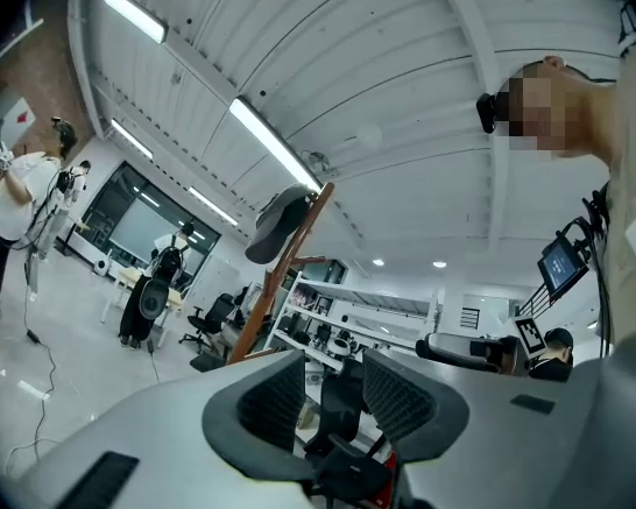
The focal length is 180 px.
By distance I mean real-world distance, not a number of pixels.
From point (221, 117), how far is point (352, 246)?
2645mm

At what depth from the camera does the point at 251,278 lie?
18.044ft

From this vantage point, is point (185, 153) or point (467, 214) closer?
point (467, 214)

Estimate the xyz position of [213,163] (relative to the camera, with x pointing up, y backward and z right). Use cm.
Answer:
(157.8, -269.3, -180.8)

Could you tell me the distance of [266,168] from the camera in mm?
2374

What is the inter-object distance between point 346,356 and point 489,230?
221.3 cm

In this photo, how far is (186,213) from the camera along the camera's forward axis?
4350 millimetres

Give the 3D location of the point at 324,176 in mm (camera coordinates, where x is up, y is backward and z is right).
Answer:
(961, -2087, 69)

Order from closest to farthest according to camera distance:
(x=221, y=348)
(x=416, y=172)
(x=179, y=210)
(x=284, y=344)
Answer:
(x=416, y=172) → (x=284, y=344) → (x=221, y=348) → (x=179, y=210)

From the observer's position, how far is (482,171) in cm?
112.6

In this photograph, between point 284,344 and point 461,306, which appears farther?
point 284,344

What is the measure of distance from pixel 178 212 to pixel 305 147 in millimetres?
4377

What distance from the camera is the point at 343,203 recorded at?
2393 mm

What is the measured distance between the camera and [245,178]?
2777 millimetres

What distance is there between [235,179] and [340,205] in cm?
192.6

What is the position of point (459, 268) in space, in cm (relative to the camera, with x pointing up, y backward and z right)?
(-14.8, -174.8, 170.3)

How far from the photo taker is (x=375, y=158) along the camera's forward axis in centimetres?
159.5

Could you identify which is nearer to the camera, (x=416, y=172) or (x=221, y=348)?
(x=416, y=172)

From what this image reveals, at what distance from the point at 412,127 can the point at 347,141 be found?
557mm

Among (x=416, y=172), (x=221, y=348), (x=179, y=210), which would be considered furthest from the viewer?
(x=179, y=210)

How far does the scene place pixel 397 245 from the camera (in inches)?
103.55

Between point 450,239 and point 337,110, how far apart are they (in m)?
2.08

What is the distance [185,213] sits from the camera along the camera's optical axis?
432.7 centimetres
